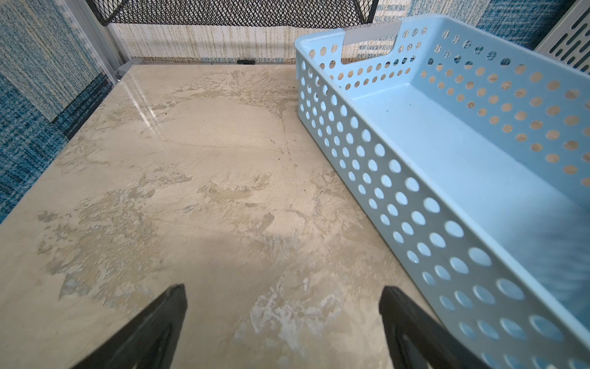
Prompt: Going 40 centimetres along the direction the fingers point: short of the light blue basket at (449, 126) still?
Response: no

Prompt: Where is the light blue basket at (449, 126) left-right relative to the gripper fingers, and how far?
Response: Roughly 20.2 centimetres right for the light blue basket at (449, 126).

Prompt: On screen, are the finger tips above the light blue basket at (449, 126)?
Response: No.

